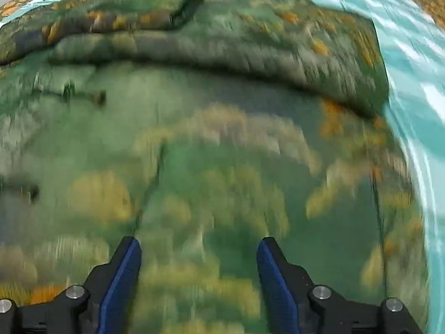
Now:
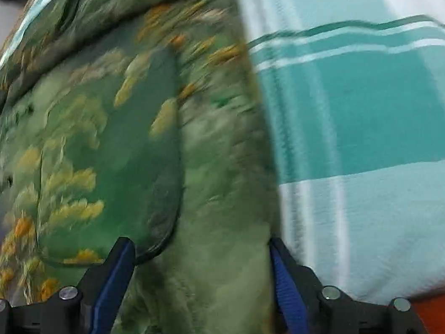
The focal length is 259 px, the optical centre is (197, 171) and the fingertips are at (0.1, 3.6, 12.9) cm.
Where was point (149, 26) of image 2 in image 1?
[333, 126]
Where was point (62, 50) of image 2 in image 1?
[193, 57]
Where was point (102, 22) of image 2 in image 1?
[272, 70]
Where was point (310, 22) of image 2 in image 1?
[441, 213]
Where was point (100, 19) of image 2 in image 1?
[273, 65]
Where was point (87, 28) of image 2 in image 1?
[247, 59]
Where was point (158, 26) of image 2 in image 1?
[344, 135]
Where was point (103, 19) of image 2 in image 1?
[277, 68]
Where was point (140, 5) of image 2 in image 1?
[320, 87]
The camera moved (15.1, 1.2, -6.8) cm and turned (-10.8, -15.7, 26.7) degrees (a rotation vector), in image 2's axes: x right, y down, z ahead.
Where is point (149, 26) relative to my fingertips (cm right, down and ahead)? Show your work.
Match in image 1: (333, 126)
Lens distortion: too large to triangulate
Depth by eye ≈ 19.5 cm
Right of the camera ≈ -4.1 cm
Down from the camera ≈ -12.5 cm
From the fingertips = (right, down, depth) - fingertips = (-4.1, -12.5, 19.5) - (0.1, 3.6, 12.9) = (-4.2, -16.1, 6.6) cm
Between the fingers? no
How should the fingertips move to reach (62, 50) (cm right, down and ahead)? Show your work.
Match in image 1: (193, 57)
Lens distortion: too large to triangulate
Depth by eye ≈ 24.8 cm
Right of the camera ≈ -15.6 cm
Down from the camera ≈ -14.1 cm
From the fingertips = (right, down, depth) - fingertips = (-15.6, -14.1, 24.8) - (0.1, 3.6, 12.9) = (-15.7, -17.7, 11.9) cm
Between the fingers? no
